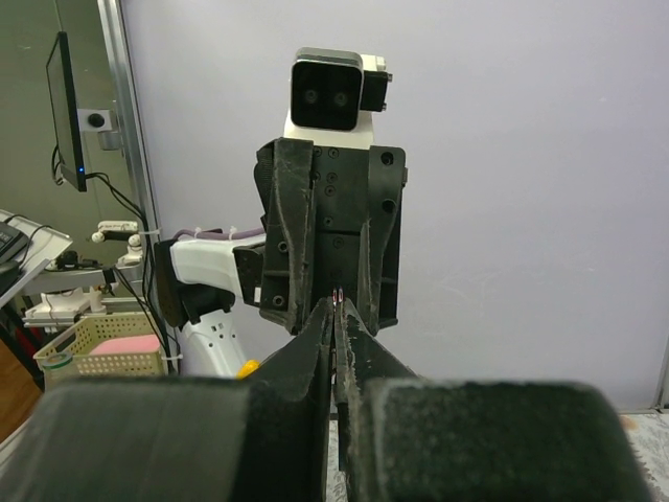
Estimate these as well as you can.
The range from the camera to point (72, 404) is 3.3 centimetres.
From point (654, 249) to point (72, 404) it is 94.9 centimetres.
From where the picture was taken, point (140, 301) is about 77.7 centimetres away.
